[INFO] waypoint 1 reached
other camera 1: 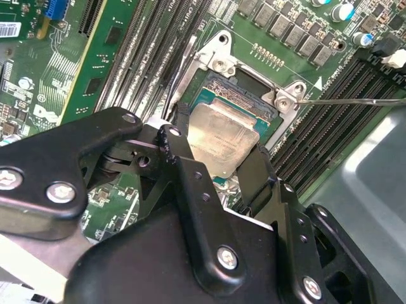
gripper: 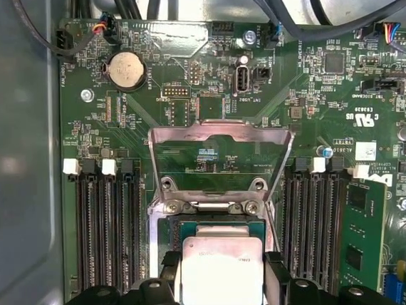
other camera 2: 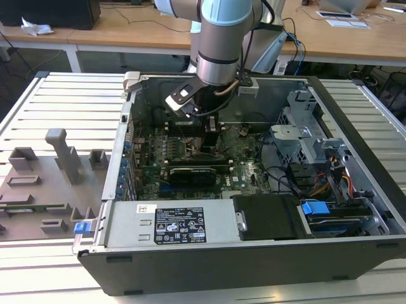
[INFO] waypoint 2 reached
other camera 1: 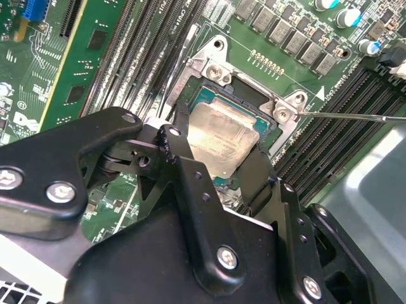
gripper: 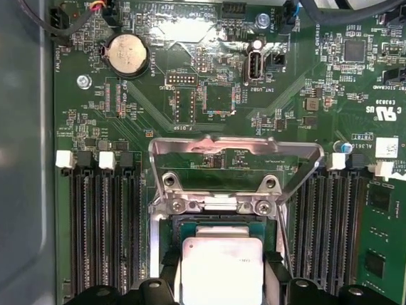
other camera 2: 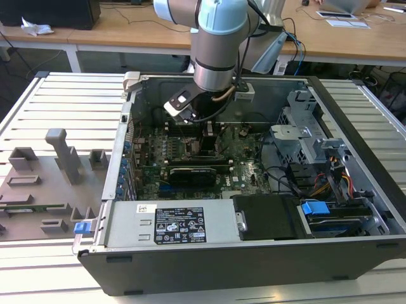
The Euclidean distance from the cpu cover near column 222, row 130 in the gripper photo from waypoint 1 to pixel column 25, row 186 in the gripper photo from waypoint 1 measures 10.7 centimeters.
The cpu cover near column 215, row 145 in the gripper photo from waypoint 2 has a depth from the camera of 15.5 centimeters.
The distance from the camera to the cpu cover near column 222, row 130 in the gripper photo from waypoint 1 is 16.9 centimeters.
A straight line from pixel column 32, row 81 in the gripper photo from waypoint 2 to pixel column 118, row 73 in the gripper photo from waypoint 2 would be 4.1 centimeters long.
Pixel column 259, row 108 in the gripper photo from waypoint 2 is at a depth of 15.4 centimeters.
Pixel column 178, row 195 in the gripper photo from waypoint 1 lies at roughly 16.8 centimeters from the camera.
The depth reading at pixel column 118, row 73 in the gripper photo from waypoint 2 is 14.9 centimeters.
